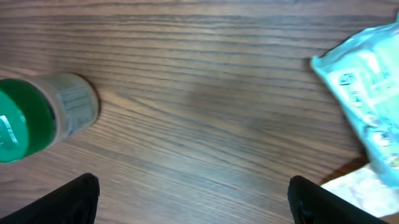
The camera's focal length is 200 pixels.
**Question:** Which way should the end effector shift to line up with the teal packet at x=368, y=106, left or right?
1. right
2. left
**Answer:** 1

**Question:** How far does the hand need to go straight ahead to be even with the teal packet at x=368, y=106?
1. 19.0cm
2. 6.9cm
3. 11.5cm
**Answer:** 2

